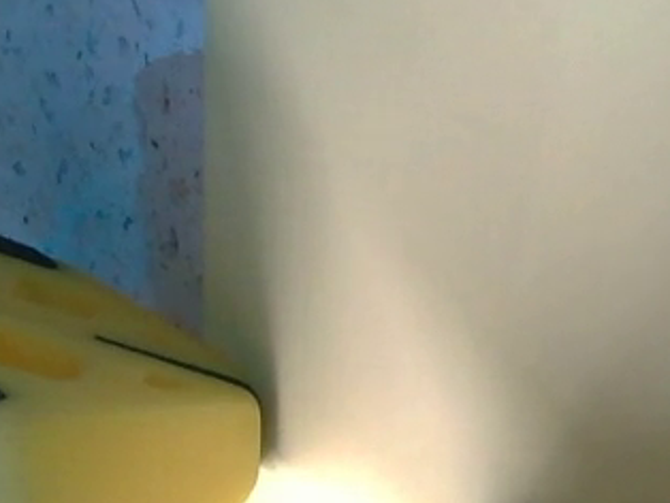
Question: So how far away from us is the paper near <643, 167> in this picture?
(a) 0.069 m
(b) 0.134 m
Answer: (a)

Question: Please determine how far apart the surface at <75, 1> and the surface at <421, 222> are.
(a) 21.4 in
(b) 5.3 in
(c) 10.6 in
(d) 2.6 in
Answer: (d)

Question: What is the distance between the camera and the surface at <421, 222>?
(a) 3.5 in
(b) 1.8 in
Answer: (a)

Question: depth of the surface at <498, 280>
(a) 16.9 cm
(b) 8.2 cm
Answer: (b)

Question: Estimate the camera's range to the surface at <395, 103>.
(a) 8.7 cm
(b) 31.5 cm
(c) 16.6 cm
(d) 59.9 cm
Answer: (a)

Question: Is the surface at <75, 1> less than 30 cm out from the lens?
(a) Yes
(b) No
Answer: (a)

